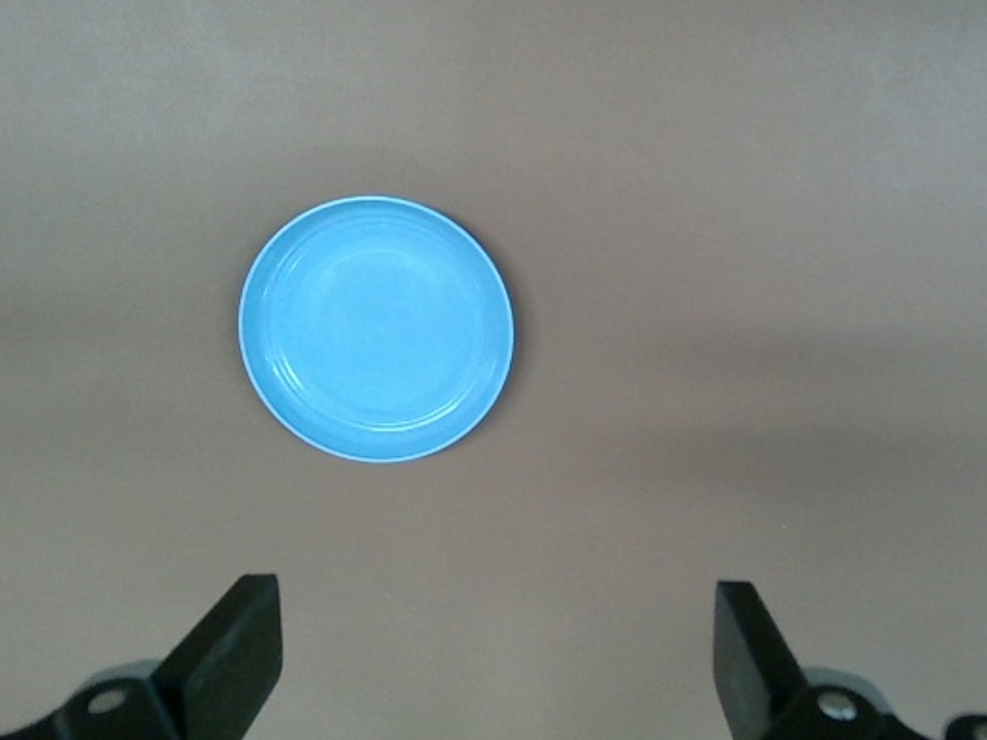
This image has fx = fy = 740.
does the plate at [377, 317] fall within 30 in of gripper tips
Yes.
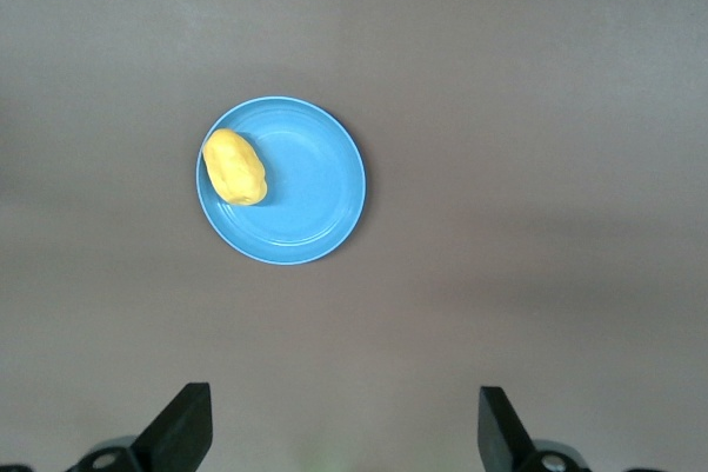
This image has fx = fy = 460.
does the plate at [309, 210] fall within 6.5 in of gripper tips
No.
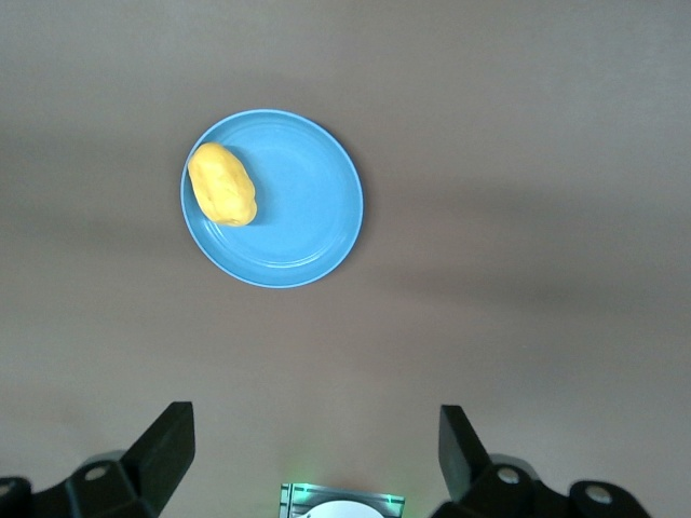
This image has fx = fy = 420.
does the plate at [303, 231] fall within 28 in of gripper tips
Yes.
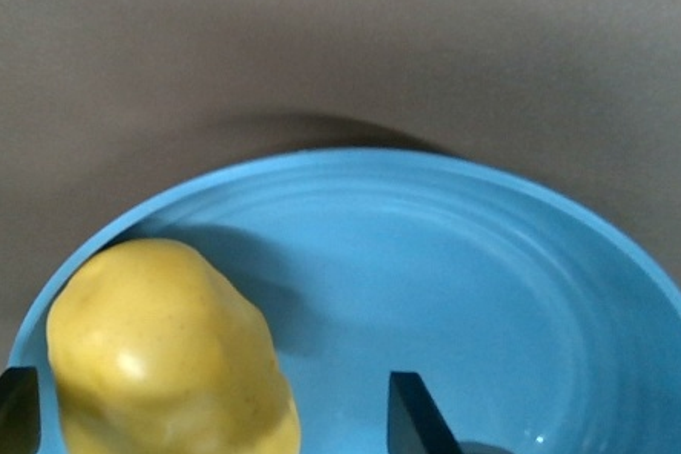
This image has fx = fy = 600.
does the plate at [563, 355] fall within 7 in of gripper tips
Yes.
